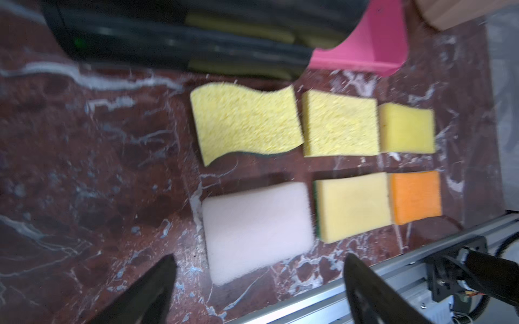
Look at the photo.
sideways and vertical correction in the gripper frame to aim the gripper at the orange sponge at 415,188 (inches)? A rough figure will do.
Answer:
You'd move 10 inches to the right and 3 inches down.
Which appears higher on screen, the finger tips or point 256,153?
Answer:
In the picture, point 256,153 appears higher than the finger tips.
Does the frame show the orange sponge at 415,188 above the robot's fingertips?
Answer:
Yes.
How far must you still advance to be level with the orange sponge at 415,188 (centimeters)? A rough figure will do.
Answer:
Approximately 17 centimeters.
